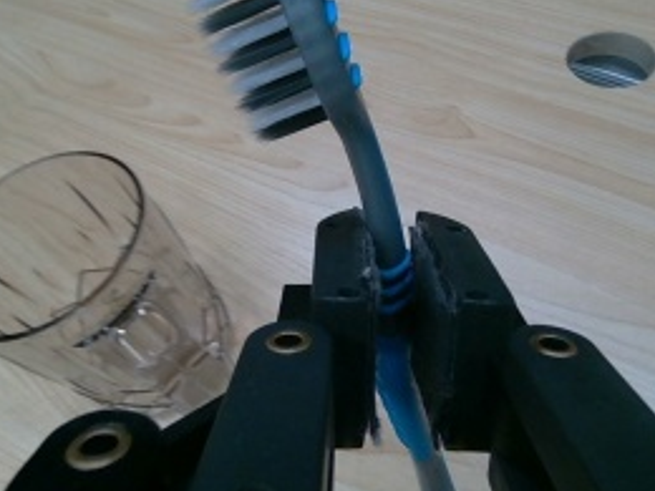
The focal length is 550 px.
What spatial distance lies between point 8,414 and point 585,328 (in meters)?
0.273

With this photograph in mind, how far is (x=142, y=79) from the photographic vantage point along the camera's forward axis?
397mm

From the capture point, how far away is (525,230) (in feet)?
0.876

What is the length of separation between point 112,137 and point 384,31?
197mm

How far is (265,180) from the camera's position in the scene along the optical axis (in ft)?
1.047

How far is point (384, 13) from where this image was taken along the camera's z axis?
0.382 metres

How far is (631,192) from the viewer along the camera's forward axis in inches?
10.49

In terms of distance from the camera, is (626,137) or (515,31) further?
(515,31)

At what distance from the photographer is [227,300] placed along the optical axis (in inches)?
11.01

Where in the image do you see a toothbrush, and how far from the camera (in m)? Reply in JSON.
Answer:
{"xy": [341, 89], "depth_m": 0.078}

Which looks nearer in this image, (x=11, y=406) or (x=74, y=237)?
(x=74, y=237)

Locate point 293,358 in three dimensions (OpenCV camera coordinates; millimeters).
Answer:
(-4, 14, 69)

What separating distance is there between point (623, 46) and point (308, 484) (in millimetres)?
367

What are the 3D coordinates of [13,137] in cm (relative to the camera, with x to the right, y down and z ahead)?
(-22.2, -7.7, 39.1)

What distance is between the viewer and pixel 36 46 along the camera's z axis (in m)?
0.451

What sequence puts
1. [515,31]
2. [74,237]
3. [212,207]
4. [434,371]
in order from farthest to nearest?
[515,31] → [212,207] → [74,237] → [434,371]

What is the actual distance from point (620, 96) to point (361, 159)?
10.92 inches

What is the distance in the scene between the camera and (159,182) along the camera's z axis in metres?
0.336
